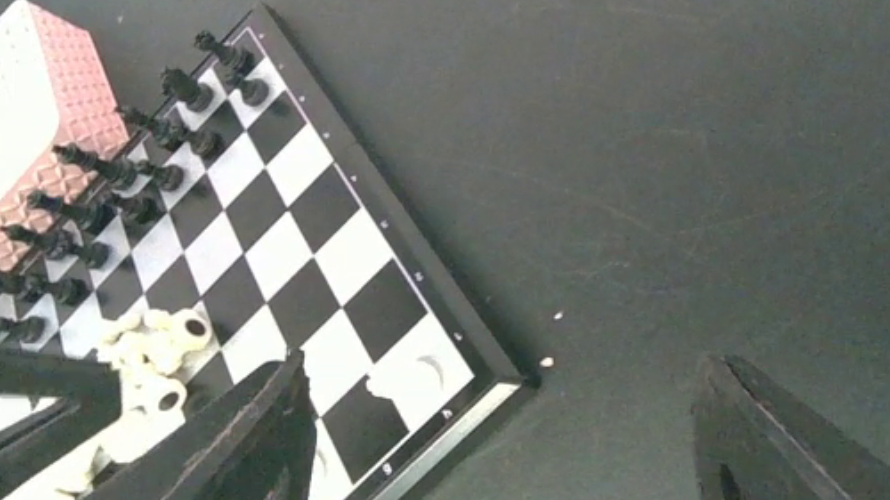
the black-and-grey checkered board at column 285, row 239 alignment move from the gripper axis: left 0.099 m, down 0.106 m
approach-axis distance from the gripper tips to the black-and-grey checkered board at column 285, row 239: 0.203 m
